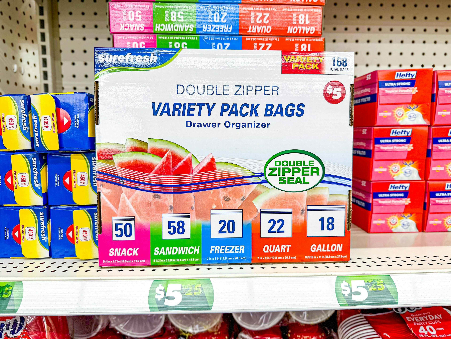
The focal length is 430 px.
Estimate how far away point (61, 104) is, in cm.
48.6
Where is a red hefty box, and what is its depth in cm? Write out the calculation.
Position in the image: (393, 97)
Endpoints: (354, 105), (430, 91)
Apparent size = sqrt((430 - 354)**2 + (105 - 91)**2) = 77 px
Real size ~ 11.0 cm
Distance = focal length * real size / apparent size = 430 * 11.0 / 77 = 61.4 cm
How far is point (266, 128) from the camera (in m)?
0.481
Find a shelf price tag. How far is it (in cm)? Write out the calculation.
Position in the image: (181, 295)
Endpoints: (149, 296), (214, 293)
Apparent size = sqrt((214 - 149)**2 + (296 - 293)**2) = 65 px
Real size ~ 6.9 cm
Distance = focal length * real size / apparent size = 430 * 6.9 / 65 = 45.6 cm
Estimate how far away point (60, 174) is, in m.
0.498
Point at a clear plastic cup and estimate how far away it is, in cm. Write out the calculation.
Position in the image: (195, 322)
Endpoints: (171, 322), (222, 320)
Apparent size = sqrt((222 - 171)**2 + (322 - 320)**2) = 51 px
Real size ~ 6.2 cm
Distance = focal length * real size / apparent size = 430 * 6.2 / 51 = 52.3 cm
